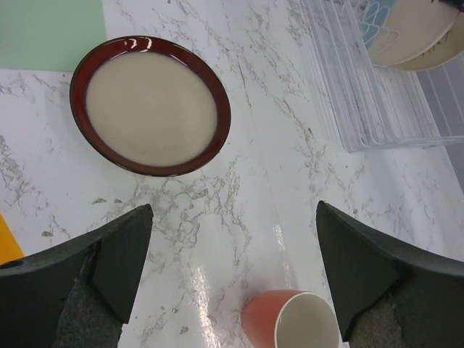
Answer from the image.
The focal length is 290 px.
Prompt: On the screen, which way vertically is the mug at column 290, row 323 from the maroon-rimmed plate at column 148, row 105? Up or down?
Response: down

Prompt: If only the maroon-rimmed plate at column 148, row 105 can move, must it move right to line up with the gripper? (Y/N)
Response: Y

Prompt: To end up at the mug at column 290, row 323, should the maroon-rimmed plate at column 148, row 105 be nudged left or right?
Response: right

